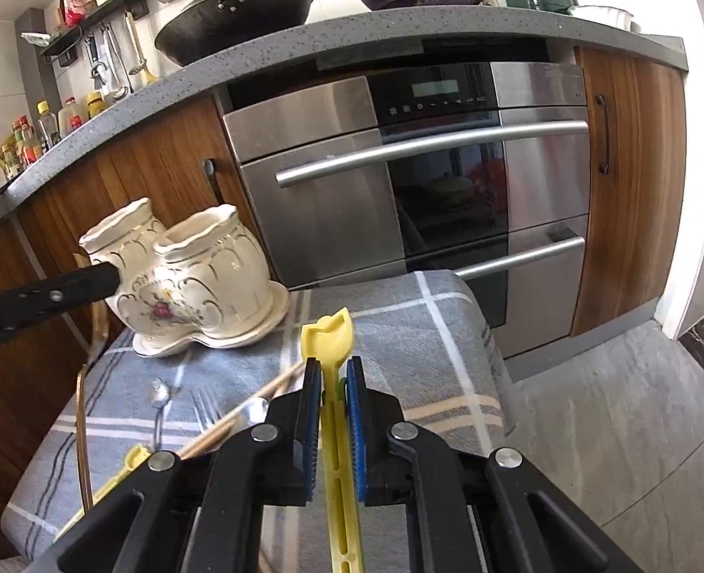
Comparing the spot at (210, 170) and the spot at (499, 325), the smaller distance from the camera belongs to the spot at (210, 170).
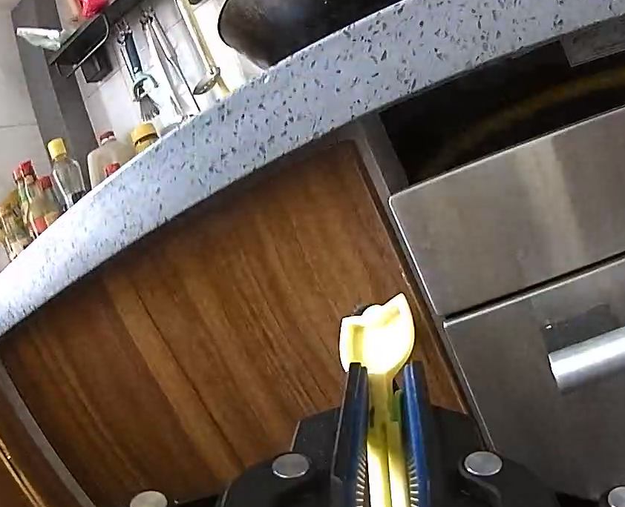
Comparing the spot at (338, 180) and the spot at (90, 90), the smaller distance from the camera belongs to the spot at (338, 180).
